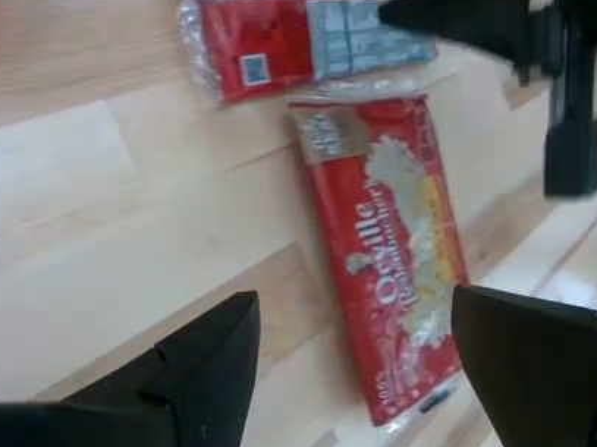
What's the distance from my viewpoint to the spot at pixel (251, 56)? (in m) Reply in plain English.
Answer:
From the lens, the spot at pixel (251, 56) is about 0.229 meters away.
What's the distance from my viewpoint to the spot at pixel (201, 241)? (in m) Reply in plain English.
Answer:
From the lens, the spot at pixel (201, 241) is about 0.218 meters away.
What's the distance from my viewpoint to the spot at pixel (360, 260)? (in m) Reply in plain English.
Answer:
From the lens, the spot at pixel (360, 260) is about 0.249 meters away.
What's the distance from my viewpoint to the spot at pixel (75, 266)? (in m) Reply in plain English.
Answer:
From the lens, the spot at pixel (75, 266) is about 0.182 meters away.
